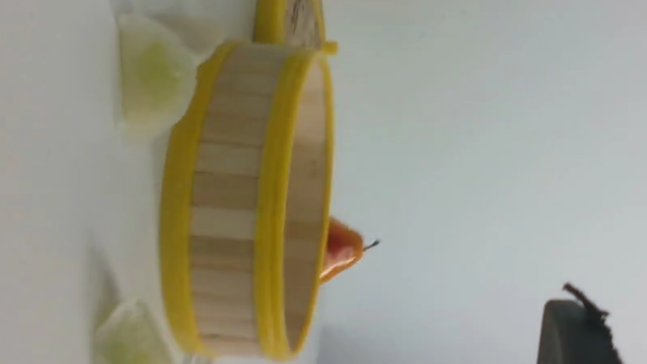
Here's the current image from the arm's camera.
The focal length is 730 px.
What is the Euclidean distance between the spot at <385, 319> and the spot at <6, 164> in cm? Just the number. 82.7
Does the spot at <106, 159> sit beyond the 20 centimetres mark from the camera? yes
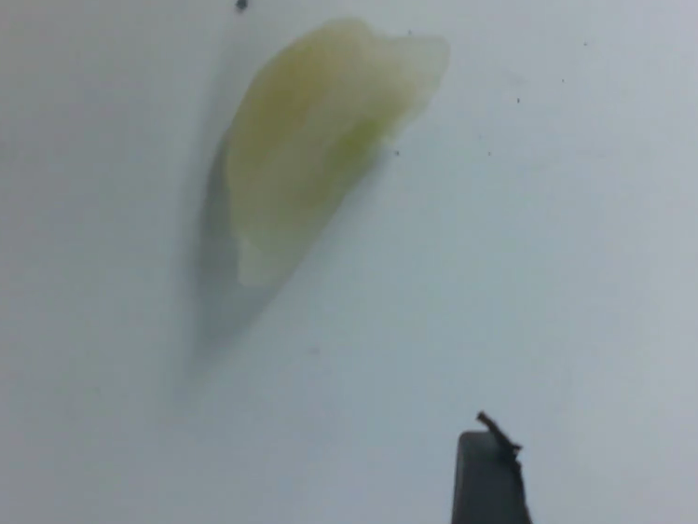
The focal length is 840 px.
What is the Euclidean distance between the spot at <636, 47> and the spot at <518, 320> in cm? Just the number. 6.9
Does the spot at <161, 27> sit beyond the 10 centimetres mark from the camera? yes
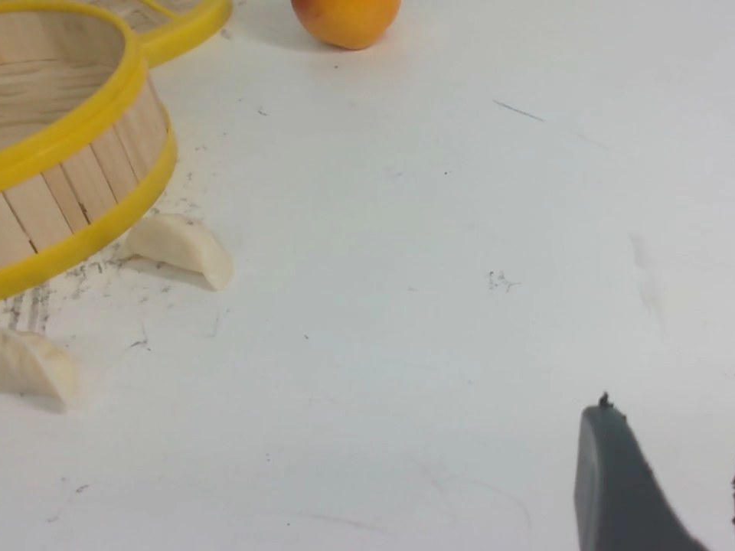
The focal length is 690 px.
What is the Euclidean distance between the spot at <432, 160> and the spot at <706, 194> in cm? Just the number. 14.5
Does the spot at <432, 160> sit beyond the 70 centimetres mark from the camera? no
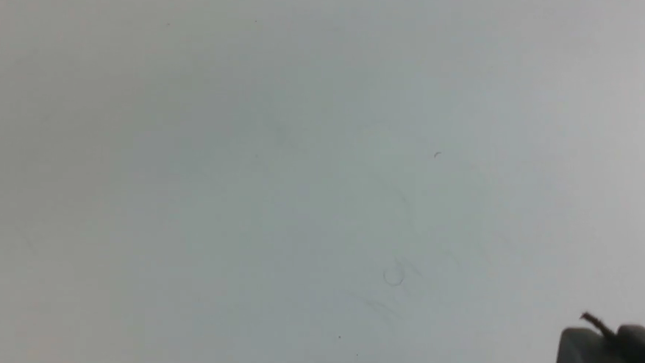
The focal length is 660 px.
What is the Euclidean distance between the spot at <428, 345> and the spot at <267, 224> in cm? Just the number. 9.7
Does the spot at <428, 345> sit beyond the 10 centimetres mark from the camera? yes
